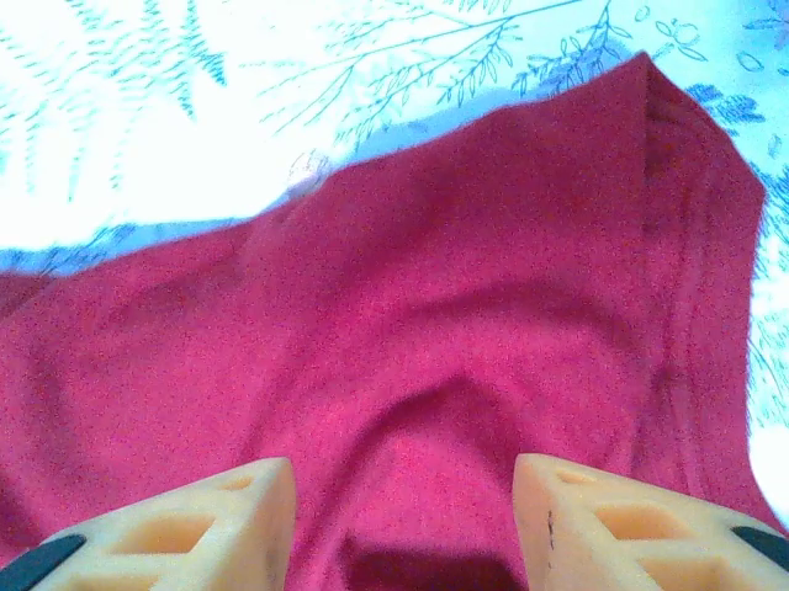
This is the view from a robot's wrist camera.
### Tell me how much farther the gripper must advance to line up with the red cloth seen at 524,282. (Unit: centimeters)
Around 8.3 cm.

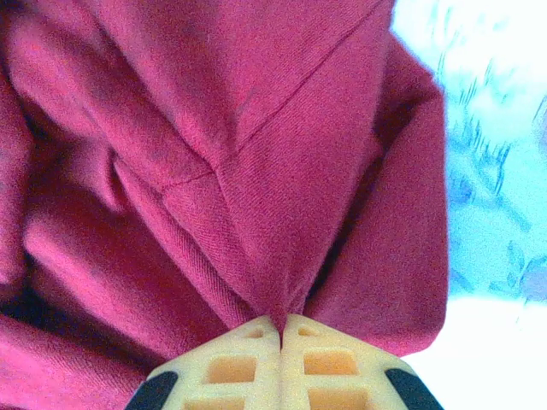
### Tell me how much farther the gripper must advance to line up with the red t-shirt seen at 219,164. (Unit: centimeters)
Around 4.2 cm.

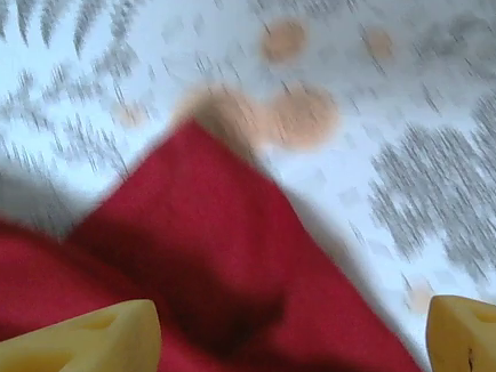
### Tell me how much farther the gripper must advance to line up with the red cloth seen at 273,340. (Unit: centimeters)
Around 6.9 cm.

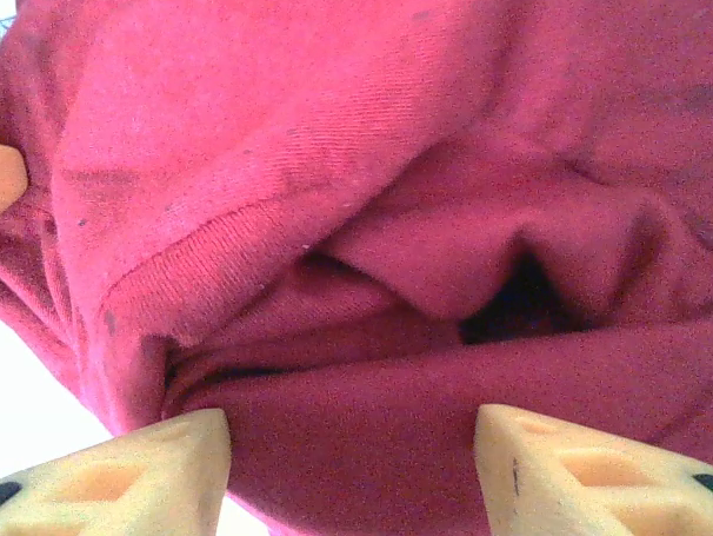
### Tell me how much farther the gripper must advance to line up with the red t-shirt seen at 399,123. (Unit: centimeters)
Around 2.3 cm.

